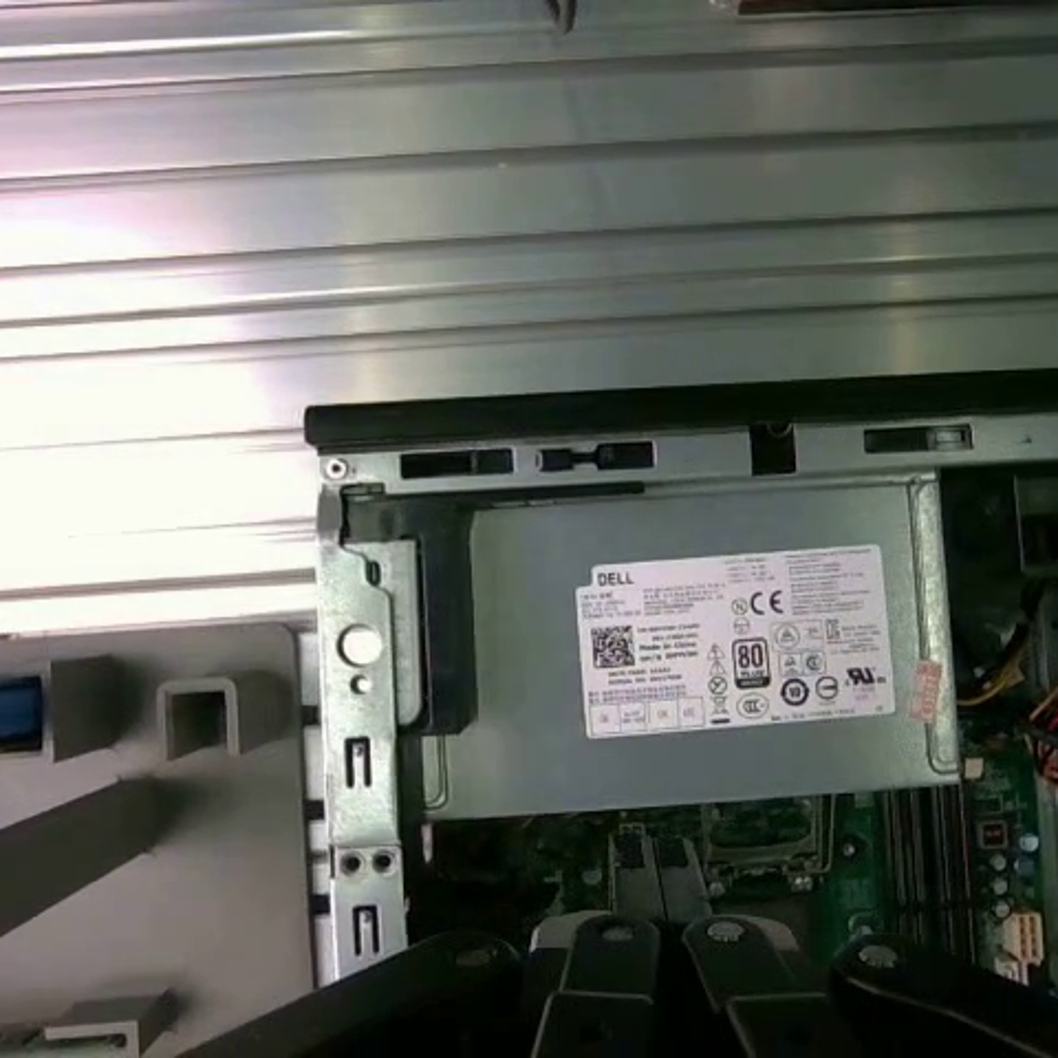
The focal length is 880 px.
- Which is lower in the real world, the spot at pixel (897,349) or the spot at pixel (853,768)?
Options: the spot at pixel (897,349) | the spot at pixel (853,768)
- the spot at pixel (897,349)
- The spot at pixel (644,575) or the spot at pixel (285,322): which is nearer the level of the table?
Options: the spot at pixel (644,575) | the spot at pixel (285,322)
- the spot at pixel (285,322)
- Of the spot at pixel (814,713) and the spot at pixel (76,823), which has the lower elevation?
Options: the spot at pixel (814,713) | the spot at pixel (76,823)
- the spot at pixel (76,823)
